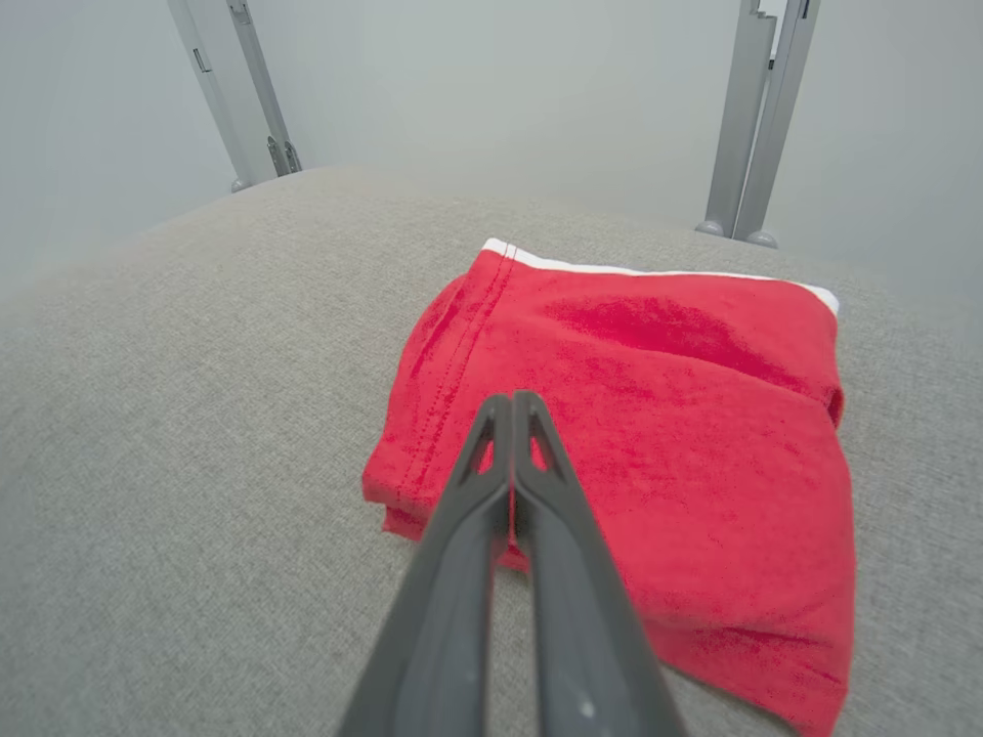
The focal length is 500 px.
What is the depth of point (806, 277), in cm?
30.5
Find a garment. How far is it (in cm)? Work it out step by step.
Position in the image: (678, 361)
Endpoints: (420, 318), (852, 531)
Span in the image = sqrt((852 - 420)**2 + (531 - 318)**2) = 482 px
Actual span ~ 15.7 cm
Distance = focal length * actual span / span in the image = 500 * 15.7 / 482 = 16.3 cm
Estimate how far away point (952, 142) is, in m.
0.457
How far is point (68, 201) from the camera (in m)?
0.759
